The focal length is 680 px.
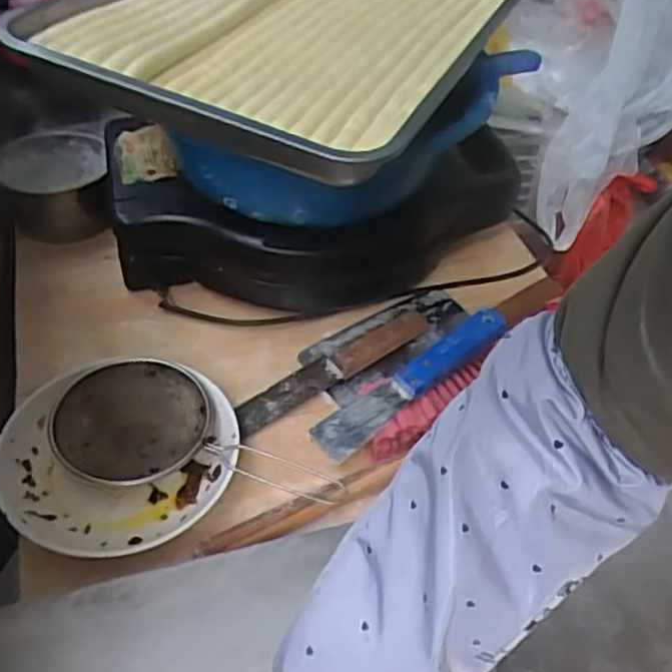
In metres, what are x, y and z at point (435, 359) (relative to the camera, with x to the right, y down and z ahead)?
(0.092, 0.022, 0.632)

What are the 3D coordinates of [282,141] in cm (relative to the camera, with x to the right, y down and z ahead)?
(-3.5, -13.0, 46.3)

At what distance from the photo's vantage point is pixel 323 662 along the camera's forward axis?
0.343 m

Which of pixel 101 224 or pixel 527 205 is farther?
pixel 527 205

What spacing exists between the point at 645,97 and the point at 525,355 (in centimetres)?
87.2

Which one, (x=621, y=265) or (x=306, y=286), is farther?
(x=306, y=286)

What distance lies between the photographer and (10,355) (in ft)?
2.151

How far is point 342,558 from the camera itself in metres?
0.366

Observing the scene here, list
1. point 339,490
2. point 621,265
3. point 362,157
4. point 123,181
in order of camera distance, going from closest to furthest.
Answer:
point 621,265, point 362,157, point 339,490, point 123,181

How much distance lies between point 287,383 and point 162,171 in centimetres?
25.0

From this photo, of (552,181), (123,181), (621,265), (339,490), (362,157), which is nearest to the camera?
(621,265)

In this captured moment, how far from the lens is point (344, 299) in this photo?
28.21 inches

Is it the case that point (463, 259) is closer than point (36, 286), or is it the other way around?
point (36, 286)

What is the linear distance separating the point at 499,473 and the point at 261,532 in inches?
10.91

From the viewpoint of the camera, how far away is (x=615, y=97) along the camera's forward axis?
1036 millimetres

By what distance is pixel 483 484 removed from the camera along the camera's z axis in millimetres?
321

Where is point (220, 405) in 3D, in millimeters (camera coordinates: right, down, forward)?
(-104, 63, 615)

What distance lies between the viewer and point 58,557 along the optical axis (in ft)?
1.682

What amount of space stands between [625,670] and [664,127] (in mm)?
820

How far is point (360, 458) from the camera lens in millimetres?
602

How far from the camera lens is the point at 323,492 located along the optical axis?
56.9 cm

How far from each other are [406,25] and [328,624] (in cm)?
56.6

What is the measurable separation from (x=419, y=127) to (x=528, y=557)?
0.328 m
